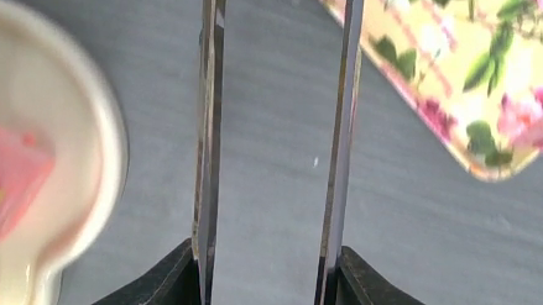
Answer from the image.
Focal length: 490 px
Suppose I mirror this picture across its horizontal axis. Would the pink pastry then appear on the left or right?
left

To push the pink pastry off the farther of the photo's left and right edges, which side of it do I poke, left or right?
left

